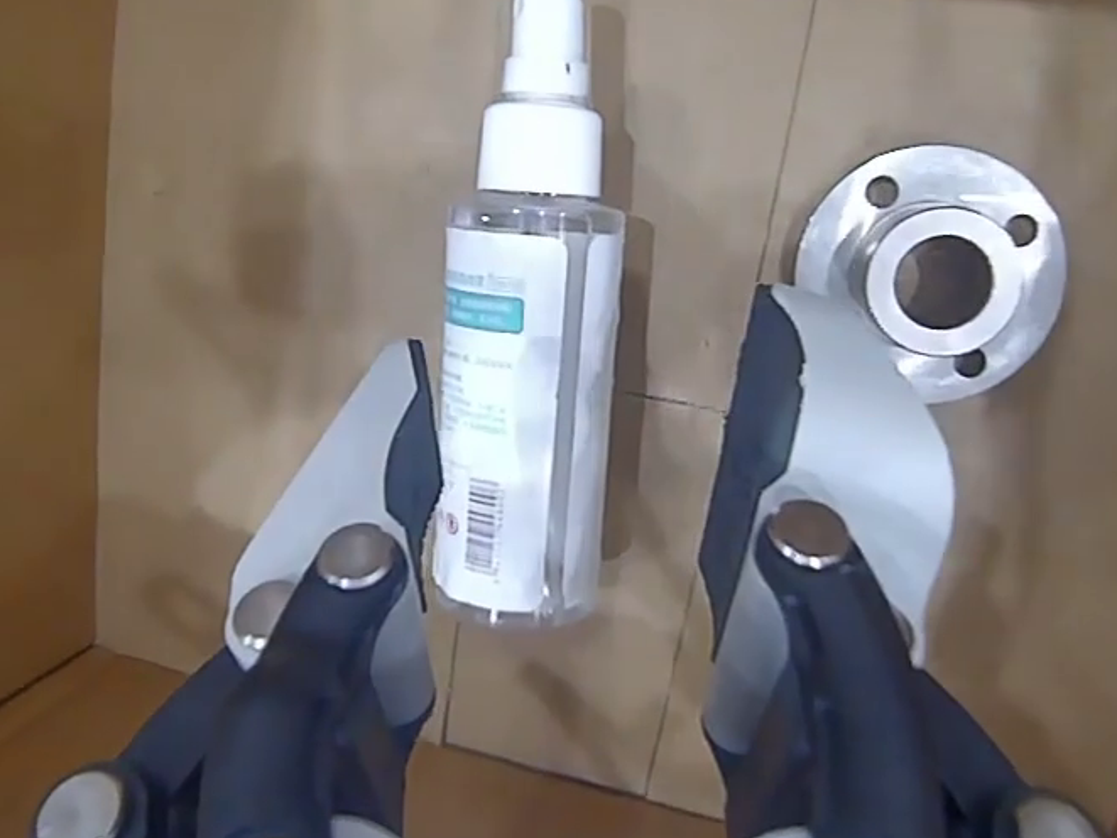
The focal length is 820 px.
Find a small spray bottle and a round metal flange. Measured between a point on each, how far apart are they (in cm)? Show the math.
Small spray bottle: pixel (531, 250), depth ≈ 15.2 cm
Round metal flange: pixel (937, 239), depth ≈ 16.9 cm
Difference across the image ≈ 8.4 cm
Depth difference = 16.9 - 15.2 = 1.7 cm
Distance = √(difference across the image² + depth difference²) = √(8.4² + 1.7²) = 8.6 cm
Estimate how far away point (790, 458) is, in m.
0.10
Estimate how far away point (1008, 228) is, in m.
0.17
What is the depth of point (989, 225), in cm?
15.8
